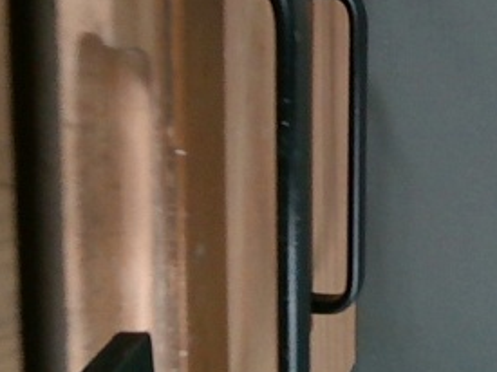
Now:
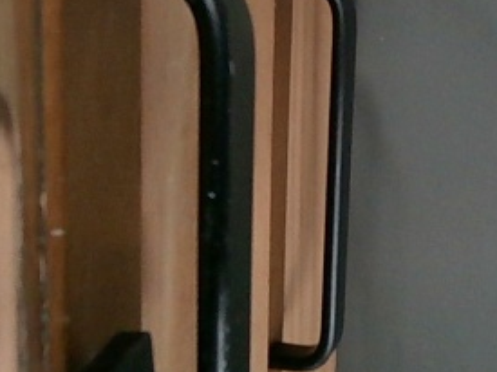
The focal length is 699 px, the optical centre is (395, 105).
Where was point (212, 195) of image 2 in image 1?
[285, 124]
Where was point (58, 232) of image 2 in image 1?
[181, 152]
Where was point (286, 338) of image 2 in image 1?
[316, 290]
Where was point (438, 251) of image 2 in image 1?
[440, 225]
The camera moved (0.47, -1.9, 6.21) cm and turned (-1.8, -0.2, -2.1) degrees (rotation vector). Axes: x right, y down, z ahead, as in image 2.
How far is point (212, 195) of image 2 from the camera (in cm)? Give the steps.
Same point in image 1: (285, 124)
Lens distortion: small
Without the rotation = (285, 124) rotated by (1.8, 0.2, 2.1) degrees = (287, 98)
Parallax in y = 98 - 195 = -97 px
Pixels from centre = 98 - 105 = -7 px
Depth = (focal length * move down - pixels from centre * move ahead) / parallax = (699 * (-1.9) - (-7) * 6.21) / (-97) = (-1328.1 - (-43.47)) / (-97) = -1284.63 / (-97) = 13.2 cm
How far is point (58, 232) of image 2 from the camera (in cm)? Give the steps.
Same point in image 1: (181, 152)
Lens distortion: small
Without the rotation = (181, 152) rotated by (1.8, 0.2, 2.1) degrees = (183, 122)
Parallax in x = 183 - 58 = 125 px
Pixels from centre = 183 - 395 = -212 px
Depth = (focal length * move right - pixels from centre * move ahead) / parallax = (699 * 0.47 - (-212) * 6.21) / 125 = (328.53 - (-1316.52)) / 125 = 1645.05 / 125 = 13.2 cm
